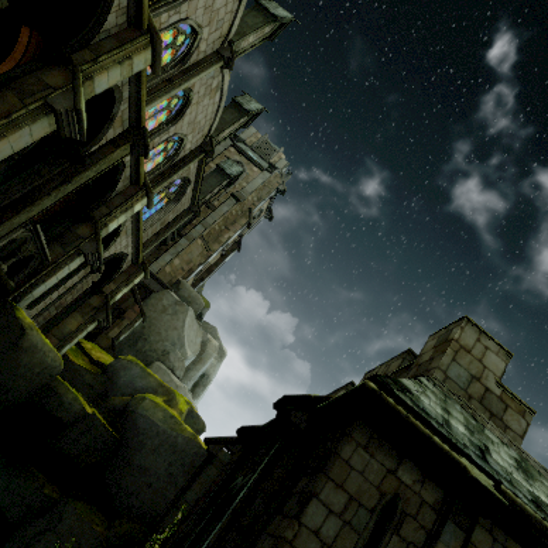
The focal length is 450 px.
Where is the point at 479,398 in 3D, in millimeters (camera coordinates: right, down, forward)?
(4114, 2506, 8711)

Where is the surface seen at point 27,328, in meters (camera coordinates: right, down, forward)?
(-6.92, 1.57, 13.05)

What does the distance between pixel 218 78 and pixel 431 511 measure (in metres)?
21.0

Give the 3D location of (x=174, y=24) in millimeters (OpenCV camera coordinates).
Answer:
(-3506, -8868, 16821)

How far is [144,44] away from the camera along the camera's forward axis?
10998 millimetres

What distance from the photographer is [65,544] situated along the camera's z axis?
47.0 feet

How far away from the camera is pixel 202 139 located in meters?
25.4

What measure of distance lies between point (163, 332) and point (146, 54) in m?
19.8

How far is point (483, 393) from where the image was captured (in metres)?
8.80

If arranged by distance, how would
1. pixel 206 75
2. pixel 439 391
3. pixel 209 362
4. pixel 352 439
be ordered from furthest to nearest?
1. pixel 209 362
2. pixel 206 75
3. pixel 439 391
4. pixel 352 439

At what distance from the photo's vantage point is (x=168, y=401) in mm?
20183

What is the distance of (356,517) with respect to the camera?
227 inches

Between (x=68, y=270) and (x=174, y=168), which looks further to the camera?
(x=174, y=168)

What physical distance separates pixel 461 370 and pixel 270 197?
31.4 meters

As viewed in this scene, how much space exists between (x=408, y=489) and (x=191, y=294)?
26.6 metres

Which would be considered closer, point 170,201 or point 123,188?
point 123,188

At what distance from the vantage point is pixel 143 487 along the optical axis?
1682 cm

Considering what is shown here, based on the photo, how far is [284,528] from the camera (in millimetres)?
5608

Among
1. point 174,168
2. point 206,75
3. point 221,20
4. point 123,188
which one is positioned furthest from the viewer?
point 174,168

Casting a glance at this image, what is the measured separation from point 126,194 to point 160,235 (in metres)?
13.4

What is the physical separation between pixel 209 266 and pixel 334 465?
33.0m

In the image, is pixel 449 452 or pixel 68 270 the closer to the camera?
pixel 449 452

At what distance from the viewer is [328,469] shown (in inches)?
235
